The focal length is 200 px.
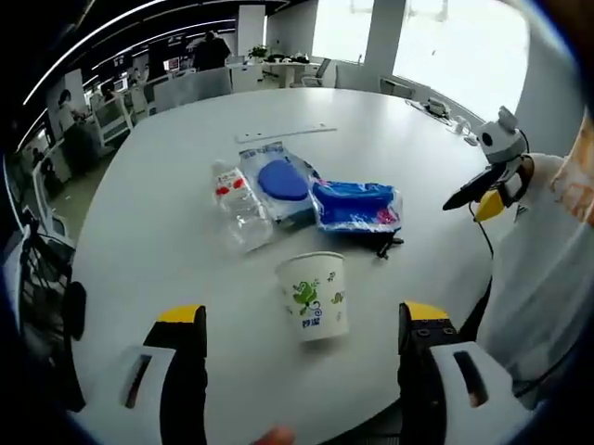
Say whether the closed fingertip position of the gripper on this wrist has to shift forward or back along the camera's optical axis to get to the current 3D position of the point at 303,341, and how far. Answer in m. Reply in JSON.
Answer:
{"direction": "forward", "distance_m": 0.059}

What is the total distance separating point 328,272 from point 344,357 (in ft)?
0.341

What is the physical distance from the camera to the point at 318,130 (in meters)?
0.516

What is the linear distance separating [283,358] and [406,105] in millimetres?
1454

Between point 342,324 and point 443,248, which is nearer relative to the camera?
point 342,324

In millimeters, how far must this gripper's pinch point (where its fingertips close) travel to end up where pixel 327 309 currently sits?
51

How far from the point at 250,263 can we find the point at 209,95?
1021 mm

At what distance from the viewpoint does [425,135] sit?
653 mm

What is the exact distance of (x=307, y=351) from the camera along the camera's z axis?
6.90 inches

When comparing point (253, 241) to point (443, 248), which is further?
point (443, 248)

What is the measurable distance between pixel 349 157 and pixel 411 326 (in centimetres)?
41.0

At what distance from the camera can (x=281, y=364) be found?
0.536 feet

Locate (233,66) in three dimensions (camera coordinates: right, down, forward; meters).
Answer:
(-1.050, -2.329, 2.143)

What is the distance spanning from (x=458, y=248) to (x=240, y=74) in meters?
3.227

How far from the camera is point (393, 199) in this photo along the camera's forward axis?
27.3 centimetres

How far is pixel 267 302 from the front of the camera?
0.210 m

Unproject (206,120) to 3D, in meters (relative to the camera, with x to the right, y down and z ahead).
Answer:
(-0.327, -0.337, 0.546)

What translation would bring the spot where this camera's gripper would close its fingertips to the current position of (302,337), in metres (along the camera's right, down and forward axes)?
(0.002, 0.057, 0.032)

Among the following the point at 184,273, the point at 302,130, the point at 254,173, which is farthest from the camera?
the point at 302,130

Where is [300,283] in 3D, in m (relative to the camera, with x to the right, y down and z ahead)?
(-0.002, 0.058, 0.174)

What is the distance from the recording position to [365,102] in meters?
0.846

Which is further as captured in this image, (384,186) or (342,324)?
(384,186)

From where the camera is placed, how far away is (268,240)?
0.865 ft

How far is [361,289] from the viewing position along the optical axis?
0.748ft

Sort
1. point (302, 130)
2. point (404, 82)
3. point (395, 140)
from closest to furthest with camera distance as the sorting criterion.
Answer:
point (302, 130) < point (395, 140) < point (404, 82)

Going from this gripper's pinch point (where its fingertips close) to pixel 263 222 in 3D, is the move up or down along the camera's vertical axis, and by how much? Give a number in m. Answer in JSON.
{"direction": "up", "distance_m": 0.048}

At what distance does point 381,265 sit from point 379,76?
1735mm
